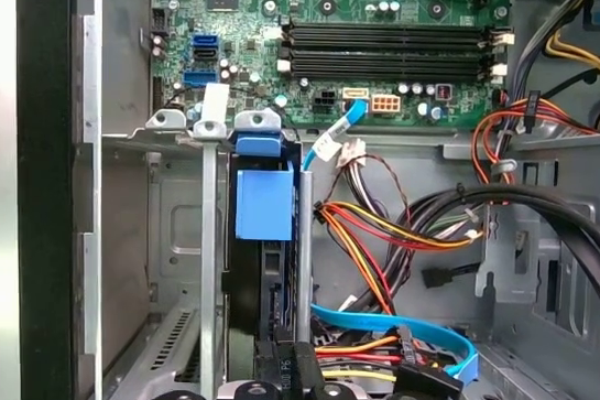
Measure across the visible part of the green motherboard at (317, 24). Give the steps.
True span ~ 24.2 cm
Opposite edges: (152, 23), (507, 26)
Span in the image = sqrt((507 - 152)**2 + (26 - 23)**2) = 355 px
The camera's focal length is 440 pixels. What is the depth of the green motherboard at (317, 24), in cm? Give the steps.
Depth = focal length * true span / span in the image = 440 * 24.2 / 355 = 30.0 cm
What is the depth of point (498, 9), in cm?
29.4
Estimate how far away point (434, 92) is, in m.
0.293
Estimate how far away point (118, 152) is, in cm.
24.4
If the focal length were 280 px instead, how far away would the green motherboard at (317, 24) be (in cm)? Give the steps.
Depth = focal length * true span / span in the image = 280 * 24.2 / 355 = 19.1 cm
